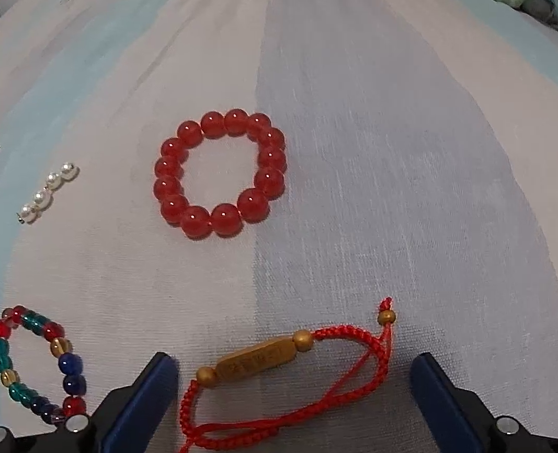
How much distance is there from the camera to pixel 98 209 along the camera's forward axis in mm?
153

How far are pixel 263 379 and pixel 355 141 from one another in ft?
0.409

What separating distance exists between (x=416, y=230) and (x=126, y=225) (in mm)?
136

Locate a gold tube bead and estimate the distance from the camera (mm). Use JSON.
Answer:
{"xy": [257, 359], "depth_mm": 105}

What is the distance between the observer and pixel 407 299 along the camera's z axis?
0.119m

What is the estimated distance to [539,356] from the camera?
0.099 meters

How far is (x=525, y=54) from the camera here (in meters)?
0.253

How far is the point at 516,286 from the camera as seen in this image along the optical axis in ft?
0.384

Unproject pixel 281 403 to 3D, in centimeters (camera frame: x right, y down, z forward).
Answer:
(0.0, 6.2, 10.2)

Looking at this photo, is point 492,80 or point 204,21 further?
point 204,21

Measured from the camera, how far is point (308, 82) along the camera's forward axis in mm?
196

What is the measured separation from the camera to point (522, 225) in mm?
133

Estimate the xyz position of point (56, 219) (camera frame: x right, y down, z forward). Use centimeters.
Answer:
(-12.7, -0.9, 15.2)

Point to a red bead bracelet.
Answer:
[220,172]

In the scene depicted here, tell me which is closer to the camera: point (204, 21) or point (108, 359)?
point (108, 359)

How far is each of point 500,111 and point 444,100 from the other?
48 millimetres

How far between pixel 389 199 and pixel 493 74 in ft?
0.636

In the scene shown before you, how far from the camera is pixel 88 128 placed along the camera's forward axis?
0.195m

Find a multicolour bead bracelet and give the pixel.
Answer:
(37, 360)

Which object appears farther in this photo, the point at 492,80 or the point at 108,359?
the point at 492,80
